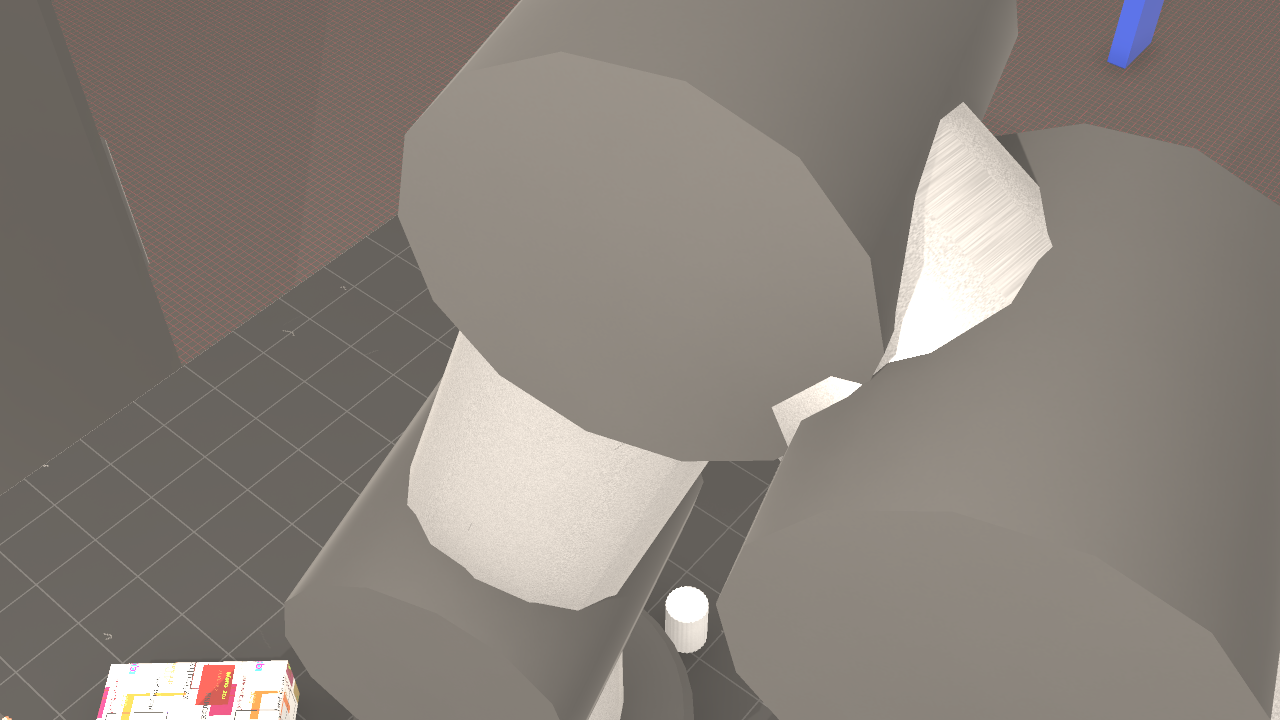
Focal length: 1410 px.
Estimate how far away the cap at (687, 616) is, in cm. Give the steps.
Real size ≈ 2.9 cm
Edges: (687, 586), (687, 652)
Apparent size = 652 − 586 = 66 px
Distance = focal length × real size / apparent size = 1410 × 2.9 / 66 = 62.0 cm
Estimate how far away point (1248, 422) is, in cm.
25.4
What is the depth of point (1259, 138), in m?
2.178
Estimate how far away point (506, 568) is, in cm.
40.4
